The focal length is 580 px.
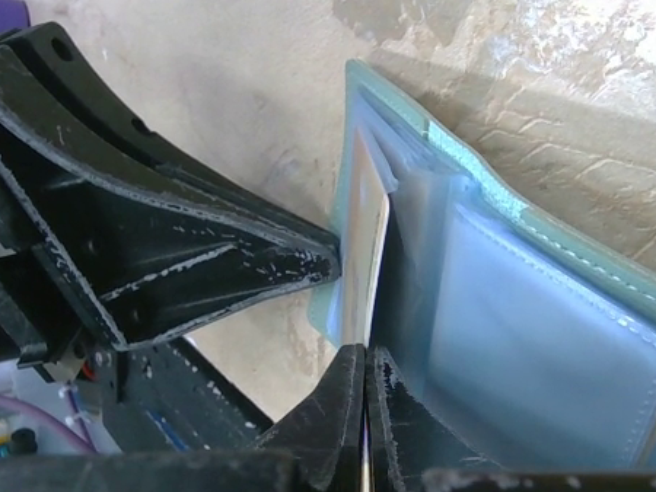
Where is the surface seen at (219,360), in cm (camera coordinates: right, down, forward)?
(-5.7, 6.1, 30.5)

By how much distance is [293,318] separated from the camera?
24.4 centimetres

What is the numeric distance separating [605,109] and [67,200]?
0.500ft

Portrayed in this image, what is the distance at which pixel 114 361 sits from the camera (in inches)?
15.73

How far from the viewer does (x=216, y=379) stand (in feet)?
1.013

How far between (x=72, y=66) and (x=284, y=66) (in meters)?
0.076

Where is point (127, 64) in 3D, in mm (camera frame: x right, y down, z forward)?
(-113, -102, 342)

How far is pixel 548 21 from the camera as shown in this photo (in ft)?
0.463

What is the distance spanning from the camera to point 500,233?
14.6 cm

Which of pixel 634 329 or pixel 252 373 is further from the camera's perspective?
pixel 252 373

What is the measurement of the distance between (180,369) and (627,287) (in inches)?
10.64

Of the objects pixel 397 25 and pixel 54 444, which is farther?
pixel 54 444

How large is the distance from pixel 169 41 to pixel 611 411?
26.3cm

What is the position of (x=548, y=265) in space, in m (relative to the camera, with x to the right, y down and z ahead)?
(0.054, 0.005, 0.138)

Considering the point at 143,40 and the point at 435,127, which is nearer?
the point at 435,127

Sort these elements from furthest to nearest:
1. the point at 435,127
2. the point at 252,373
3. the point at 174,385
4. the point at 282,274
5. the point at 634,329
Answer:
the point at 174,385, the point at 252,373, the point at 282,274, the point at 435,127, the point at 634,329

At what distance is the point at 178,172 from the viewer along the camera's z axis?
19.1 cm

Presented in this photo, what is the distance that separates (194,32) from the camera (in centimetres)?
27.8

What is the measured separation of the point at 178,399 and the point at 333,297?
18.1 centimetres

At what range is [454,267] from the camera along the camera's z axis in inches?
6.24

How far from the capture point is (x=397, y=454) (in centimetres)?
7.7

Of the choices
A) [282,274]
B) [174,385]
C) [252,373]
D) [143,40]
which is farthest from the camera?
[174,385]

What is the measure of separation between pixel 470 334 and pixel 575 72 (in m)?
0.073
